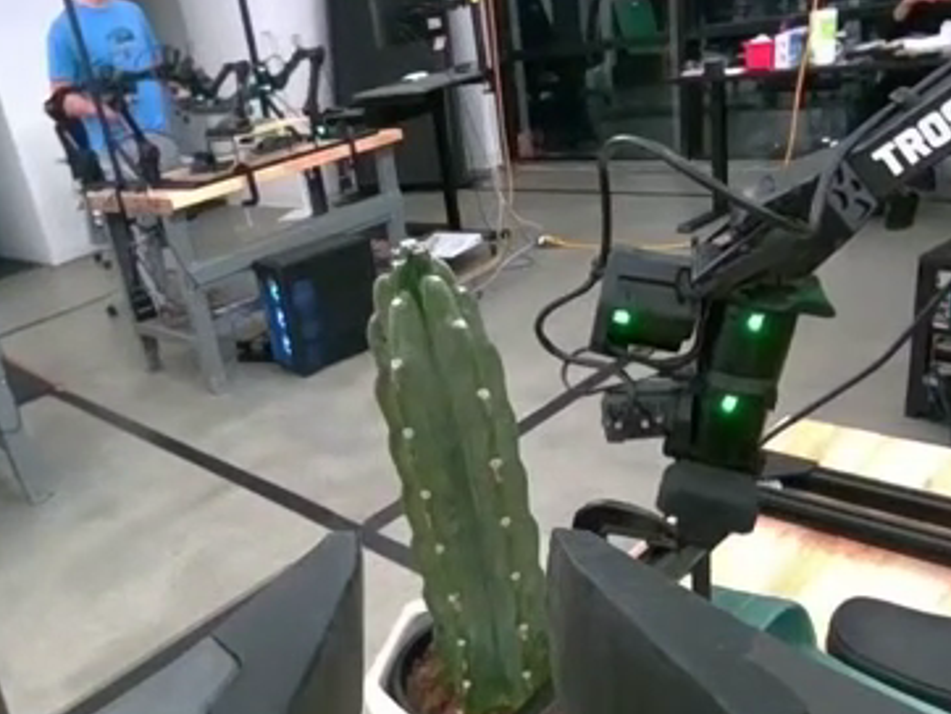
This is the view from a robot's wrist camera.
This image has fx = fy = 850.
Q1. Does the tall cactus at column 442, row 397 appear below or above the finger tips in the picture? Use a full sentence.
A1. In the picture, the tall cactus at column 442, row 397 is above the finger tips.

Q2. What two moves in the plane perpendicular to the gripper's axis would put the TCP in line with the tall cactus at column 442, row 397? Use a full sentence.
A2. It's 0.02 metres to the right and 0.07 metres down in the gripper's frame.

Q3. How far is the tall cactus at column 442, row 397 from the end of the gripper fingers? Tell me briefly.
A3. 0.29 metres.

